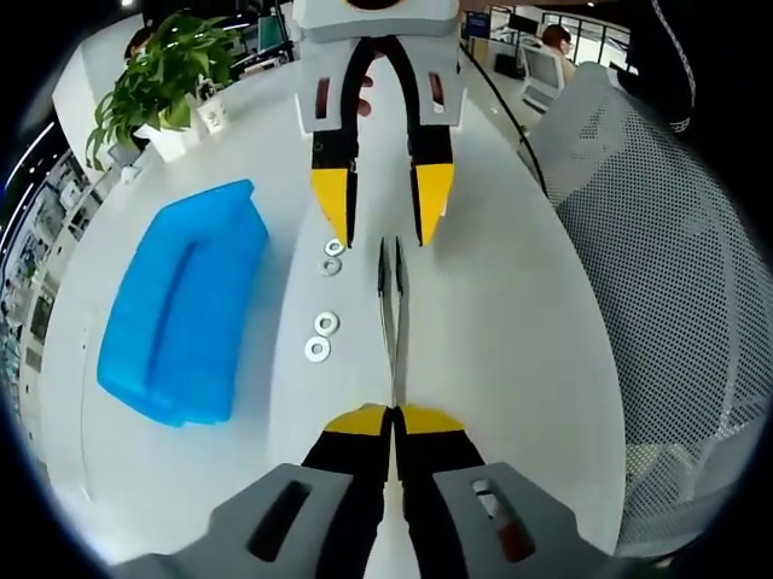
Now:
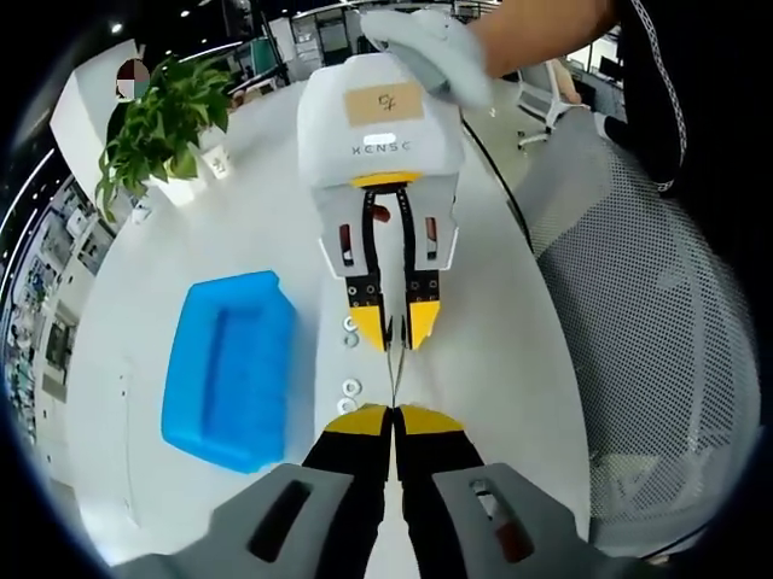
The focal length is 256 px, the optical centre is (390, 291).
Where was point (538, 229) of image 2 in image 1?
[548, 182]
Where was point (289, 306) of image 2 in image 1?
[261, 226]
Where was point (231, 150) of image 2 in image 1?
[228, 106]
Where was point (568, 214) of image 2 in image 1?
[580, 166]
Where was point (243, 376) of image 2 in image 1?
[198, 312]
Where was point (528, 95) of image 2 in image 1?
[533, 90]
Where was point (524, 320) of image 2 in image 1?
[544, 258]
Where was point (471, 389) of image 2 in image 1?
[486, 330]
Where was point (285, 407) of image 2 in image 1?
[240, 348]
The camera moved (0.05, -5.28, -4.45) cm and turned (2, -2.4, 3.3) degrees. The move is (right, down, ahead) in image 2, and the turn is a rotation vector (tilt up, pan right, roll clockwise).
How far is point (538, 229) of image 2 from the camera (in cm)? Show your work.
In image 1: (548, 182)
Lens distortion: too large to triangulate
Depth by eye: about 28.1 cm
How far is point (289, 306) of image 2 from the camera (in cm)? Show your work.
In image 1: (261, 226)
Lens distortion: too large to triangulate
Depth by eye: about 23.0 cm
